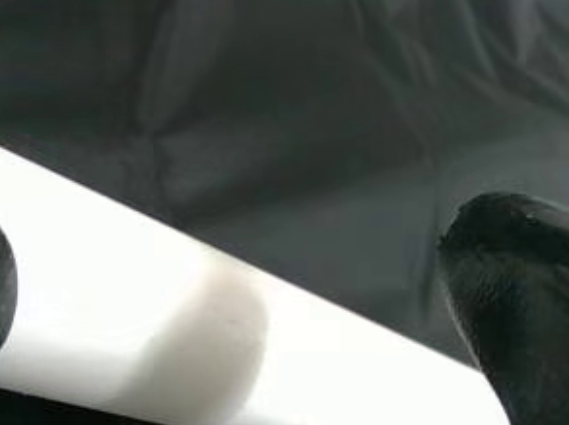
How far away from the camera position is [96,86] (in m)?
0.168

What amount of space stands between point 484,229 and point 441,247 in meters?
0.013

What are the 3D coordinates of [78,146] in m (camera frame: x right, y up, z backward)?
(-0.043, 0.014, -0.158)

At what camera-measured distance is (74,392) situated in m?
0.123

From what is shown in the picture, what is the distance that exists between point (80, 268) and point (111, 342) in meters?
0.014

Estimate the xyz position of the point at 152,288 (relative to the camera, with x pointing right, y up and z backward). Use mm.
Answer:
(-21, -12, -123)

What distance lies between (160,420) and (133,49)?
0.088m

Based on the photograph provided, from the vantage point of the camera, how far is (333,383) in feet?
0.504

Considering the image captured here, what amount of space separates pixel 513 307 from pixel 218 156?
109 mm

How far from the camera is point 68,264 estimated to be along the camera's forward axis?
11.3 cm

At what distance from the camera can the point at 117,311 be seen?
0.119 meters

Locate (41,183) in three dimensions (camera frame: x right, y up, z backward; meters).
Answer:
(-0.036, 0.004, -0.112)

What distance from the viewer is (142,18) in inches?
7.30

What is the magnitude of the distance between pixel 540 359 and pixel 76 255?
64 mm

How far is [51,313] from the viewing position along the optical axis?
0.368ft

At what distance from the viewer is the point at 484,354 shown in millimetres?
99

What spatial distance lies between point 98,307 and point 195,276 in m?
0.018

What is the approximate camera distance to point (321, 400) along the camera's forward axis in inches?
6.02
